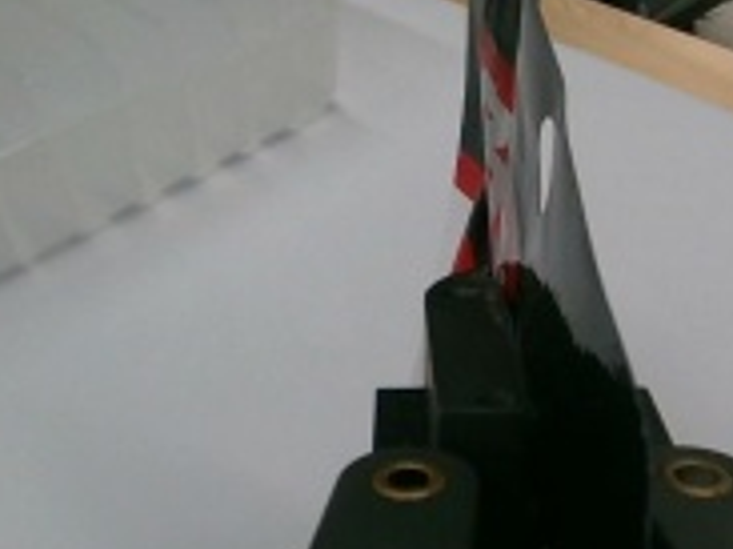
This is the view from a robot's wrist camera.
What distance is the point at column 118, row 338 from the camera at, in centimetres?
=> 29.3 centimetres
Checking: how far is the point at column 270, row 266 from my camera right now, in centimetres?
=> 31.6 centimetres
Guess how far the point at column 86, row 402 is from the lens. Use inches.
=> 10.7 inches
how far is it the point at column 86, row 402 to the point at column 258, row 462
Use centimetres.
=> 6.0 centimetres
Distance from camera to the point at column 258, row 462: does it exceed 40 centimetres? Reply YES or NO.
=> NO
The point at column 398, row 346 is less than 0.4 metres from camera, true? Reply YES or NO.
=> YES
